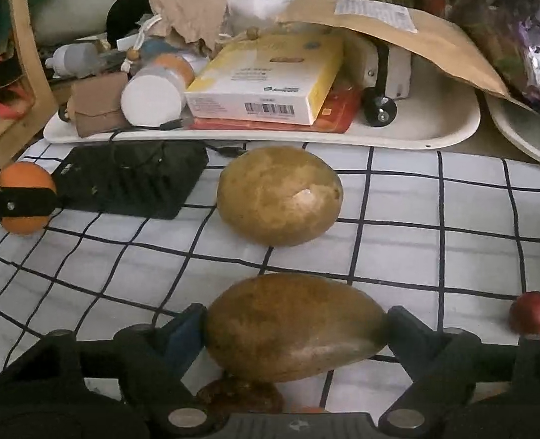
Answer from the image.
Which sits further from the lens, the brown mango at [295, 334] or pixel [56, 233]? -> pixel [56, 233]
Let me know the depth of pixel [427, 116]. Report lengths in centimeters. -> ~25.8 cm
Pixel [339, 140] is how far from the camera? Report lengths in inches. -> ~9.6 in
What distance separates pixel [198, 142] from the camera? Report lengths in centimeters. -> ~27.4 cm
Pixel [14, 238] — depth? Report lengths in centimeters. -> ~25.8 cm
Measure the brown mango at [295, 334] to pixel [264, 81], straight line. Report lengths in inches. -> ~8.4 in
